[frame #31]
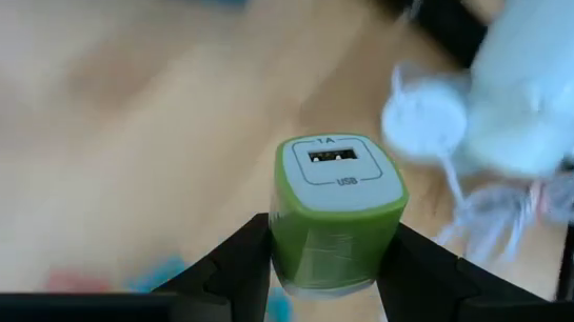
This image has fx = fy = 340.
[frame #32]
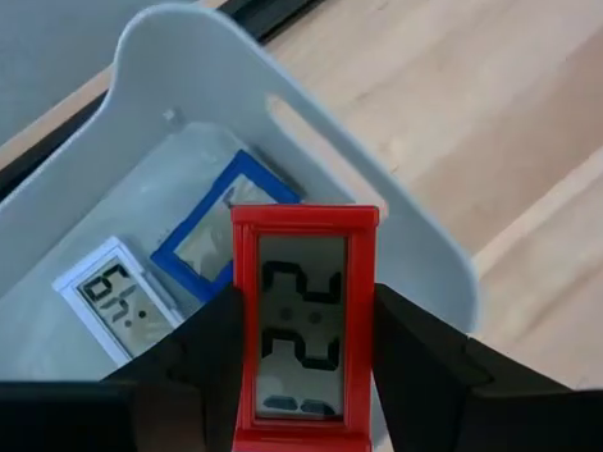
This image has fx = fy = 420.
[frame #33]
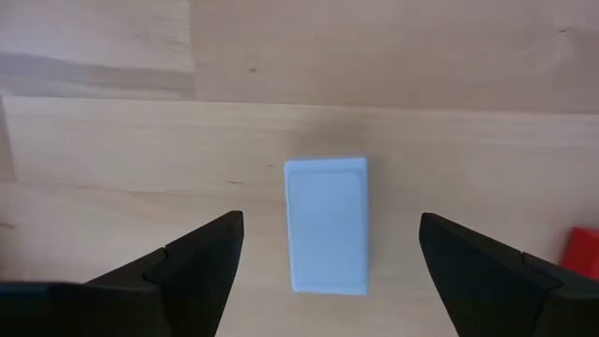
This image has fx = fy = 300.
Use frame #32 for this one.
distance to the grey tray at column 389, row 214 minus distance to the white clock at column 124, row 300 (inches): -1.3
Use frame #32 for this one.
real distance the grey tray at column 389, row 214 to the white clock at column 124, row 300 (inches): 4.8
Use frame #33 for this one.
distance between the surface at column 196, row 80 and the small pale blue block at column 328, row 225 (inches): 3.6
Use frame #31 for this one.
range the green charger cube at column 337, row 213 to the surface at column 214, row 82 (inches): 9.0
